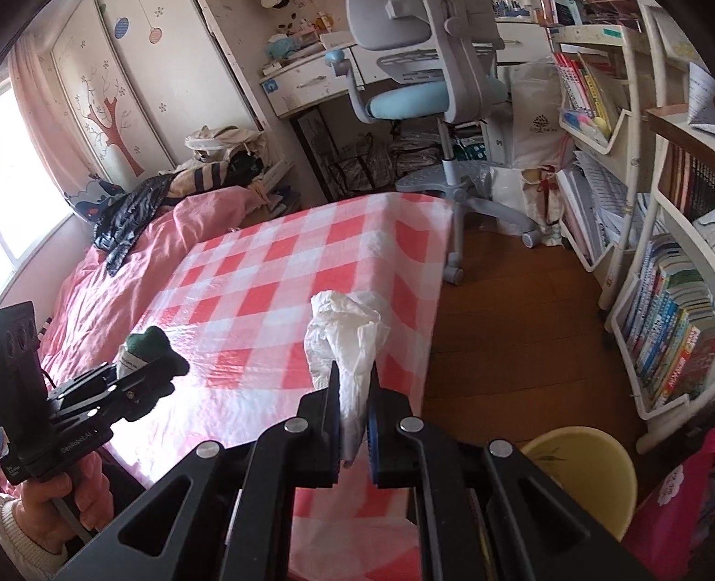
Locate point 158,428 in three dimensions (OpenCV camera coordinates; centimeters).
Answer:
(-23.6, 16.1, 24.7)

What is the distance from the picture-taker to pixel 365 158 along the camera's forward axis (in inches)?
53.21

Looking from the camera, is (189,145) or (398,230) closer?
(398,230)

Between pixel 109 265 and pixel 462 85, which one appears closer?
pixel 462 85

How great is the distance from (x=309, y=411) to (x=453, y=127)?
1558mm

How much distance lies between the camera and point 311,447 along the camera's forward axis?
69mm

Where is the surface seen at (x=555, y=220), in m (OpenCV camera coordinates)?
(0.608, -0.220, 0.702)

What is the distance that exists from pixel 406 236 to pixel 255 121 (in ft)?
3.418

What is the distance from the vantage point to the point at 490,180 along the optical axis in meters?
0.791

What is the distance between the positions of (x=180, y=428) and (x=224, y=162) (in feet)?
2.769

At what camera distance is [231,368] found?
0.281 metres

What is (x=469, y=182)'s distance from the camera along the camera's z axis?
2.718 feet

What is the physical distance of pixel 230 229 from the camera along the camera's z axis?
0.708 metres

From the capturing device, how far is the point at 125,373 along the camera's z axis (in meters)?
0.139

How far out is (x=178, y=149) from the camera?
3.730ft

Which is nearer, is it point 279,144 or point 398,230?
point 398,230

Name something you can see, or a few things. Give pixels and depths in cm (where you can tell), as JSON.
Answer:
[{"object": "wooden floor", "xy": [515, 314], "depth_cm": 67.1}, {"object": "yellow bin", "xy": [580, 467]}, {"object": "crumpled white tissue", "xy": [345, 342], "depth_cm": 10.5}, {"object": "pink bag", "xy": [678, 513]}]

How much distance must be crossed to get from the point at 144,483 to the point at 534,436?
666 mm
